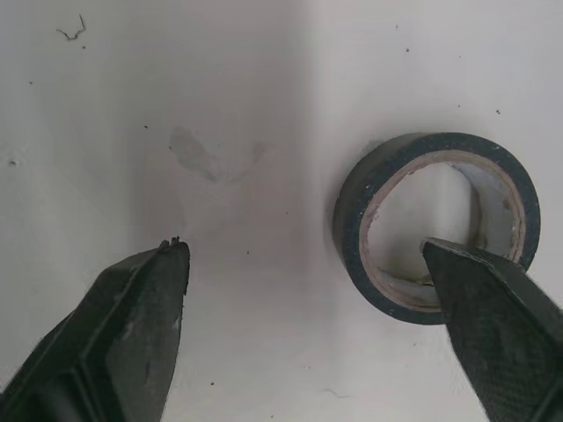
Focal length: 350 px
Q1. Camera-to-point 248,63 range? Reply in plain English.
A1. In camera coordinates, point 248,63 has a depth of 9.1 cm.

Q2. From this vantage point, how far off is point 175,183? Reply in plain English.
A2. The z-distance from the camera to point 175,183 is 9.7 cm.

Q3. What is the depth value of point 321,343? Reply in plain English.
A3. The range from the camera to point 321,343 is 11.1 cm.

Q4. Give me the range from the camera to point 84,150. Reply in plain English.
A4. The distance from the camera to point 84,150 is 9.3 cm.

Q5. Tell me the distance from the viewpoint to point 88,235. Reply in plain English.
A5. The distance between the lens and point 88,235 is 9.9 cm.

Q6. Would you say point 362,89 sits under 18 cm away from the camera? Yes or no?
A6. Yes

Q7. camera to point 245,65 distance pls
Reply in plain English.
A7. From where the picture was taken, point 245,65 is about 9.1 cm away.

